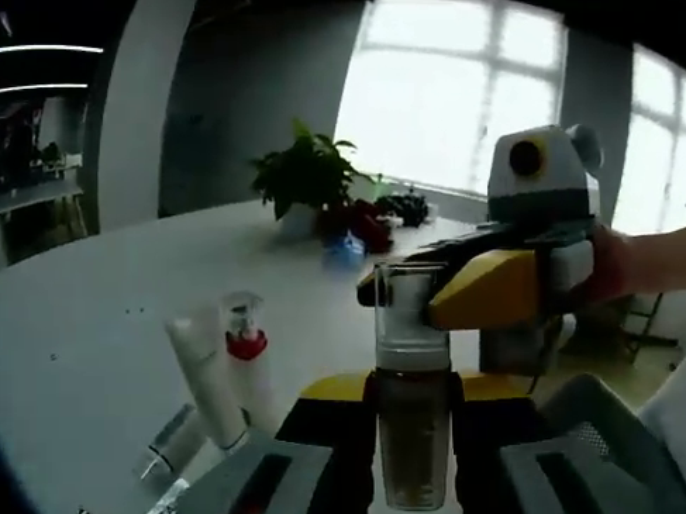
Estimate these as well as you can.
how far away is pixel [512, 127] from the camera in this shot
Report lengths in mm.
About 1794 mm.

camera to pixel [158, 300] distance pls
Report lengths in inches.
That's 21 in.

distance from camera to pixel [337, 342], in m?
Roughly 0.49 m from the viewpoint.

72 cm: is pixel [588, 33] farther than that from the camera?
yes

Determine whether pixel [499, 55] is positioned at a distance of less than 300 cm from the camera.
yes

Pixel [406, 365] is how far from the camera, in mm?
The depth is 100 mm.

